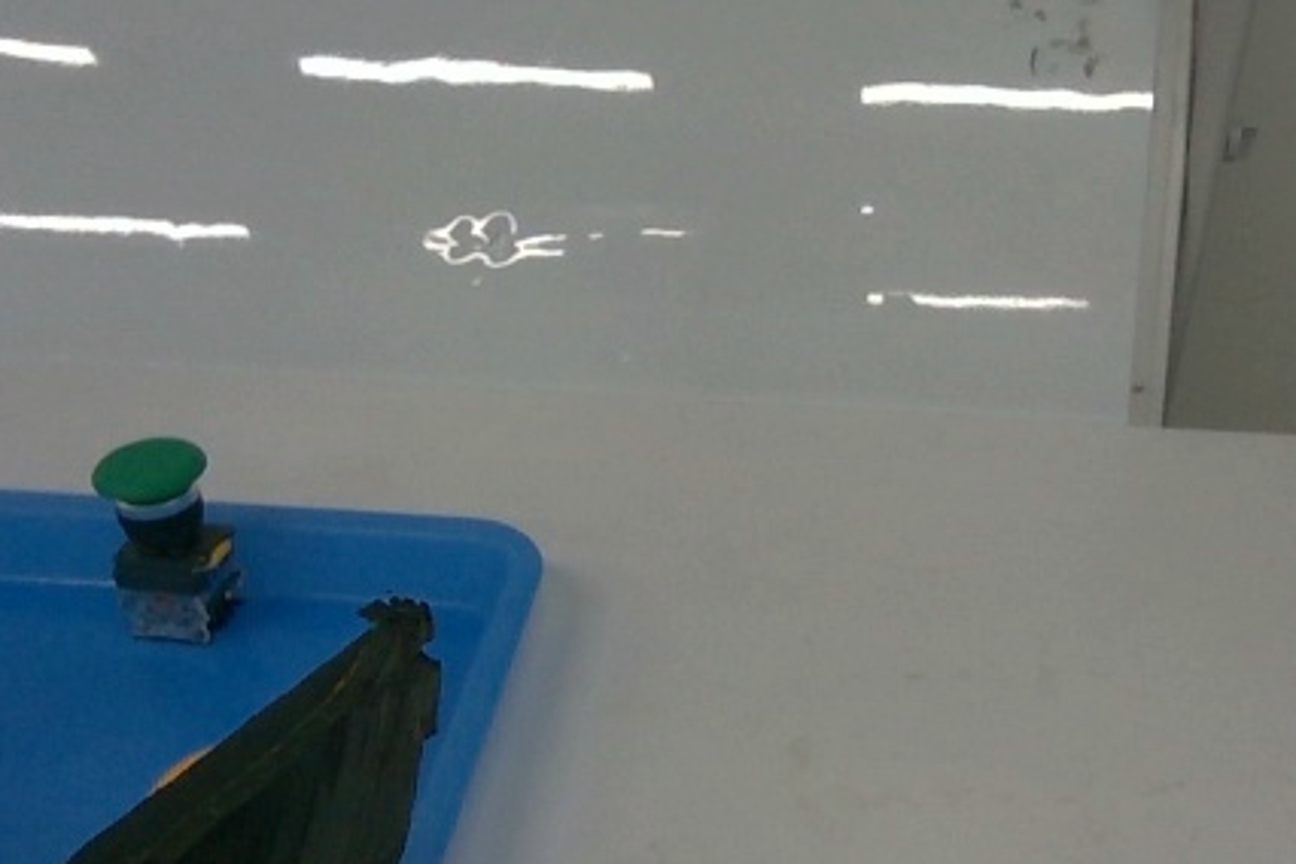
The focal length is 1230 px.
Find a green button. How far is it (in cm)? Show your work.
Location: (147, 470)
Edges: (92, 471), (202, 471)
Apparent size = 202 - 92 = 110 px
Physical size ~ 3.9 cm
Distance = focal length * physical size / apparent size = 1230 * 3.9 / 110 = 43.6 cm
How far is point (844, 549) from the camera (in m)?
0.553
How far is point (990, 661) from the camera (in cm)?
49.4
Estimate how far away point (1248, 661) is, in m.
0.502
